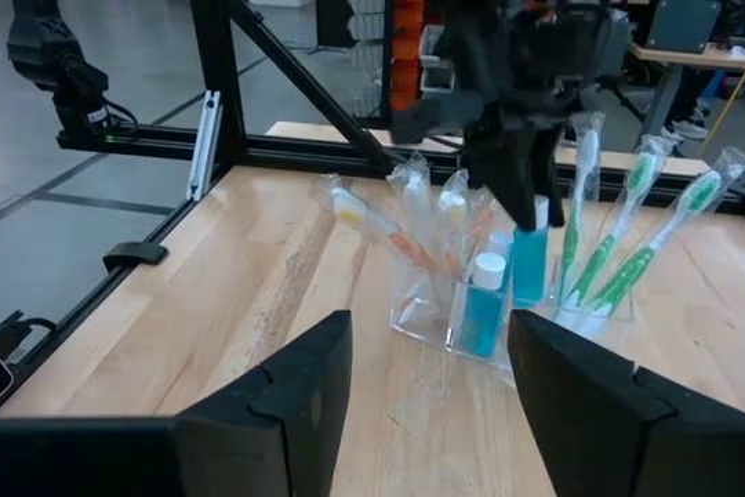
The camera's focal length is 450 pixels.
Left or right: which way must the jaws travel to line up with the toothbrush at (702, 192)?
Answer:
right
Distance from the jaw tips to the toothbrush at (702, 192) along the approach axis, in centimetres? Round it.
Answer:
about 21 centimetres
